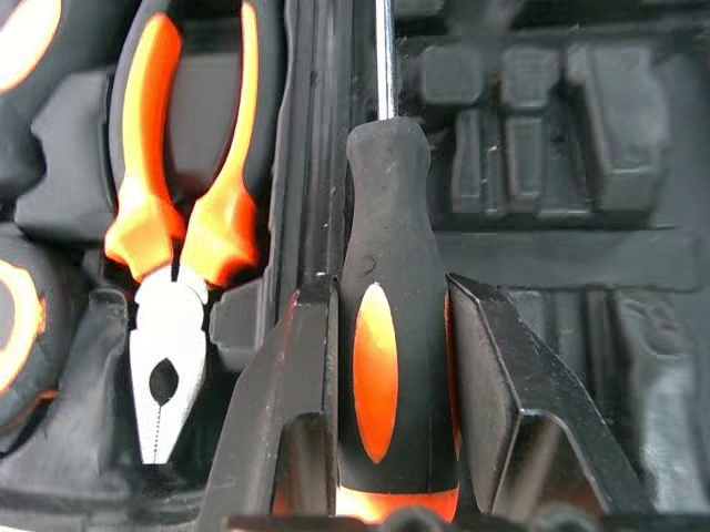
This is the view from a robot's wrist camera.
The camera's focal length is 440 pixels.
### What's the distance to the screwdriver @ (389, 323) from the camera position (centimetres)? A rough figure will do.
8 cm

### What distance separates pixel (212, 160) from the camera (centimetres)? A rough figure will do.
13 cm

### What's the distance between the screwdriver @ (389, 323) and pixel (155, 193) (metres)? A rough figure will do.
0.08 m

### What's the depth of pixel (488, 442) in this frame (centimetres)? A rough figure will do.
6 cm

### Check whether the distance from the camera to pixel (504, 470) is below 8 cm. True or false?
true

